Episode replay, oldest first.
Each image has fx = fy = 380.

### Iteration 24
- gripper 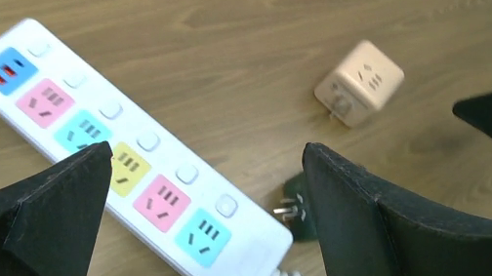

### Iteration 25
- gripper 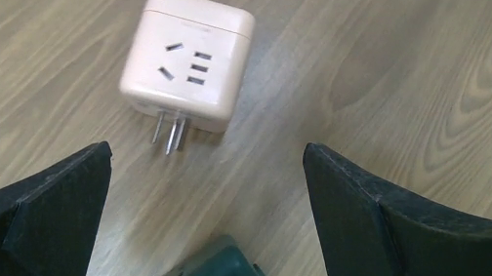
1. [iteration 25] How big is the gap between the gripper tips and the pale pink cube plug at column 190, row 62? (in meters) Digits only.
0.05
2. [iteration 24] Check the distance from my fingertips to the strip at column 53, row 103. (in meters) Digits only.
0.21
